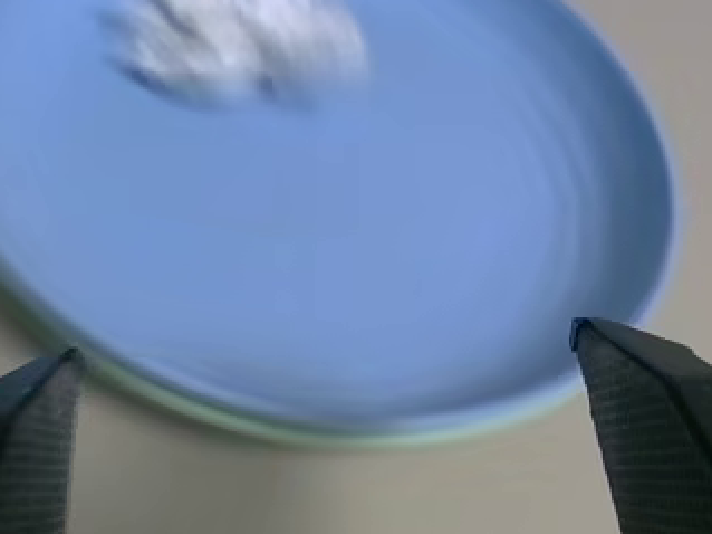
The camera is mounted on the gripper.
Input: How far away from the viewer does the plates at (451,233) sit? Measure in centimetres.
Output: About 25.2 cm.
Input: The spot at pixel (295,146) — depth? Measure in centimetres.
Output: The depth is 25.6 cm.
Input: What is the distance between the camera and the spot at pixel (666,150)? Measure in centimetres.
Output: The spot at pixel (666,150) sits about 26.7 cm away.
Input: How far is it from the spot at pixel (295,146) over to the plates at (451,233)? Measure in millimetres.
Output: Just about 51 mm.
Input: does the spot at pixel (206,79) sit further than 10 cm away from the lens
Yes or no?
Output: yes
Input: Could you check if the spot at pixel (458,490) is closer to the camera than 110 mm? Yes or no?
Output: no
